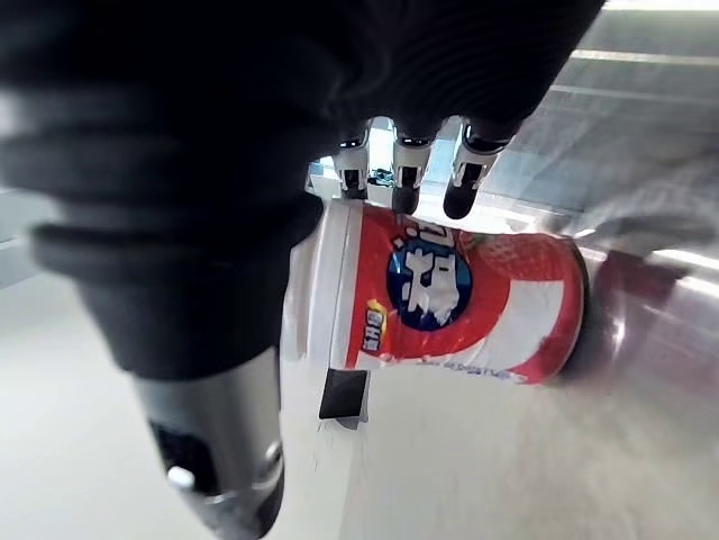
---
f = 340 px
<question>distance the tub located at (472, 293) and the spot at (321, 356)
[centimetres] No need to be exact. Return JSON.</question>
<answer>{"result_cm": 6}</answer>
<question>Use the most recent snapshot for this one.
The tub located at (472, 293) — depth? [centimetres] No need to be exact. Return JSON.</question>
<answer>{"result_cm": 13}</answer>
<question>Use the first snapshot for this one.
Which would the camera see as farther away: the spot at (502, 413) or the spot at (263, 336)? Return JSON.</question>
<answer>{"result": "spot at (502, 413)"}</answer>
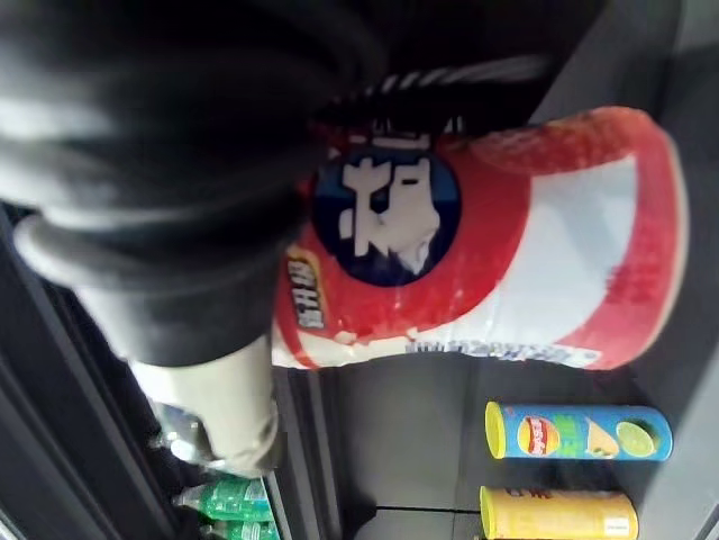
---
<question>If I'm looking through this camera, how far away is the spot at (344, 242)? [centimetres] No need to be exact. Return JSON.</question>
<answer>{"result_cm": 7}</answer>
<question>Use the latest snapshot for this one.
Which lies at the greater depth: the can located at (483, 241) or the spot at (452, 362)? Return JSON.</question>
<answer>{"result": "spot at (452, 362)"}</answer>
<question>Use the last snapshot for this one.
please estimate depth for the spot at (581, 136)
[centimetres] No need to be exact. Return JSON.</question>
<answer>{"result_cm": 7}</answer>
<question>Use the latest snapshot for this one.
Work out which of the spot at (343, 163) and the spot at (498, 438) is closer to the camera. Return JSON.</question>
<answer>{"result": "spot at (343, 163)"}</answer>
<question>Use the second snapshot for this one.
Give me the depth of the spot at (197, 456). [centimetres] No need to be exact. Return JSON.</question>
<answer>{"result_cm": 8}</answer>
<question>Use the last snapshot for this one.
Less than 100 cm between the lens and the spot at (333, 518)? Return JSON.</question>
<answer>{"result": true}</answer>
